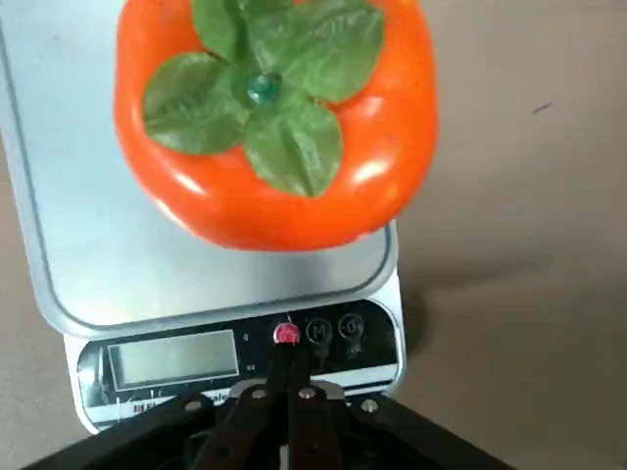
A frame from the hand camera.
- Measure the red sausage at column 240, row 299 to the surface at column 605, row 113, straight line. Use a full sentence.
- I can't tell, because I don't see any red sausage.
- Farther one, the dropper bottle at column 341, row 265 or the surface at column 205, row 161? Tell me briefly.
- I can't see the dropper bottle here.
- Where in the image can you see a button?
- column 286, row 334
